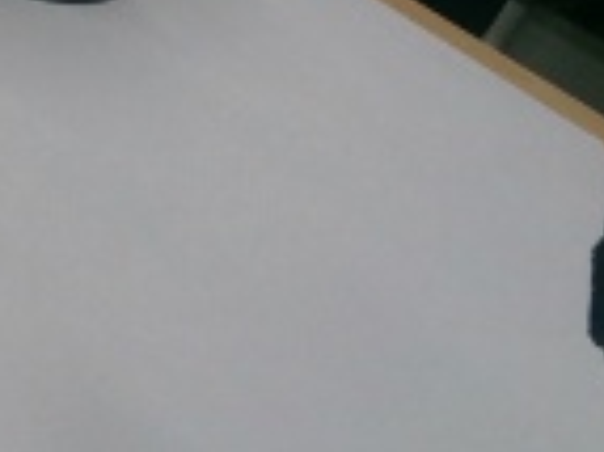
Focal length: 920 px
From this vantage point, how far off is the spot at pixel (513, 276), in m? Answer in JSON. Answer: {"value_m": 0.319}
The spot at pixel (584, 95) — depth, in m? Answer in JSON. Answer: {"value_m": 1.769}
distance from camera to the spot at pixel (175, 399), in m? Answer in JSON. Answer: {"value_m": 0.208}
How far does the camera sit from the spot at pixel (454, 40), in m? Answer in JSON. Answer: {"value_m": 0.546}
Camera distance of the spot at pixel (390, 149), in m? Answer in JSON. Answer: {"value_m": 0.352}
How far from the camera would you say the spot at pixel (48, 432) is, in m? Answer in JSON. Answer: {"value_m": 0.185}
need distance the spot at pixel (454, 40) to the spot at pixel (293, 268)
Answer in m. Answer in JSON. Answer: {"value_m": 0.317}
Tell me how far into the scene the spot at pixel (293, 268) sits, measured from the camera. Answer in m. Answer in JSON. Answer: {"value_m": 0.266}
